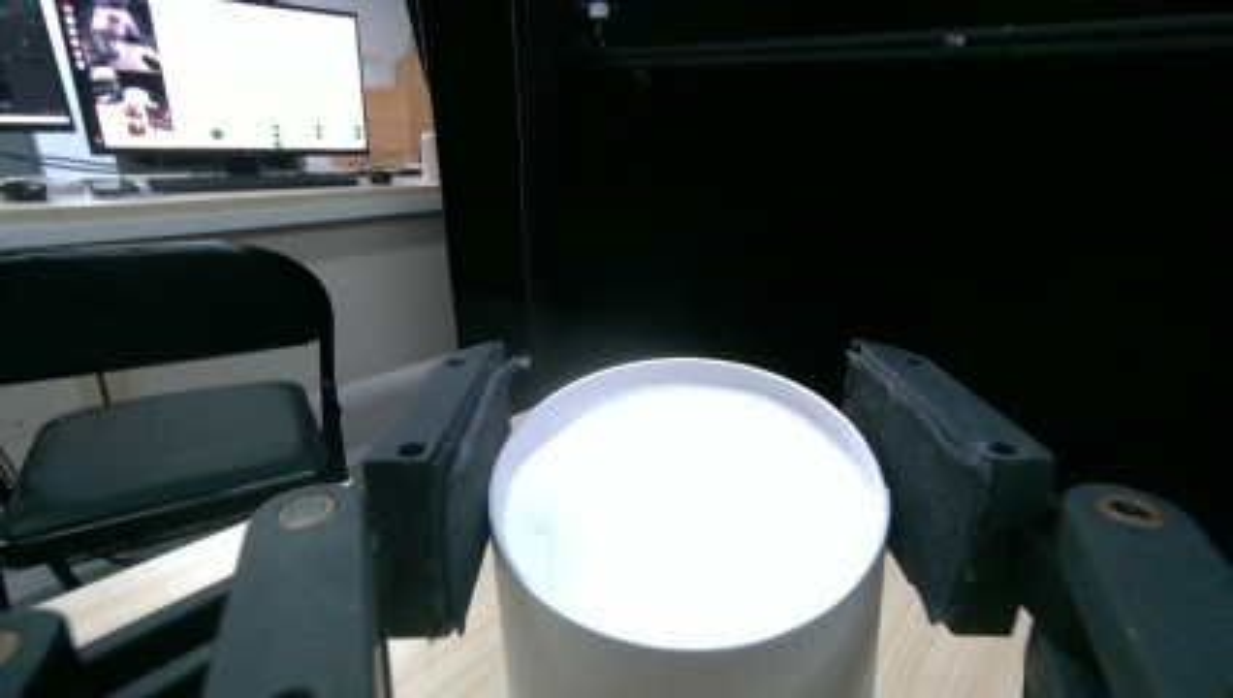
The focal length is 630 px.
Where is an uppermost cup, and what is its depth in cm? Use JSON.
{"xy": [690, 516], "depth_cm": 8.2}
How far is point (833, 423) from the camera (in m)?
0.092
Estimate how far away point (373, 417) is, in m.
1.610
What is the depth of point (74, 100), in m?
1.348
